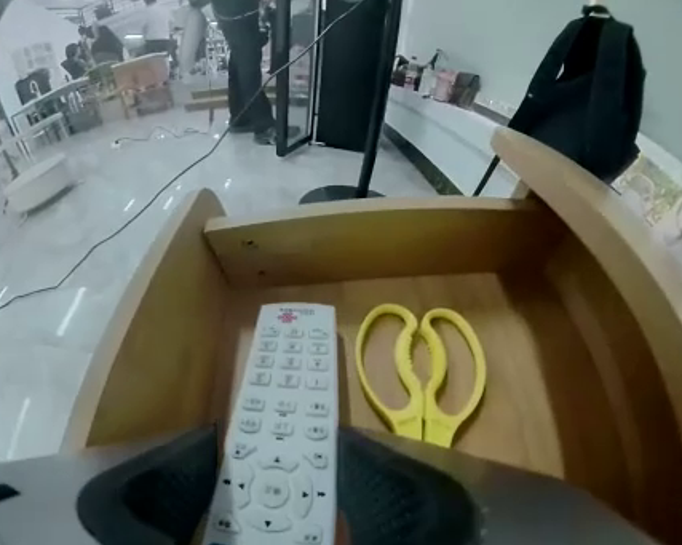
Looking at the remote seen at [280, 459] and point [261, 294], the one further back is point [261, 294].
The distance from the camera to point [495, 366] is 15 cm.
Between the remote seen at [280, 459] and point [495, 366], the distance is 15 cm.
The distance from the camera to point [387, 125] is 180 cm.
From the viewpoint of this photo, point [181, 170] is 105 cm away.
Of point [465, 210] and point [206, 146], the camera is farther from point [206, 146].
The range from the camera to point [492, 331] is 17 cm.
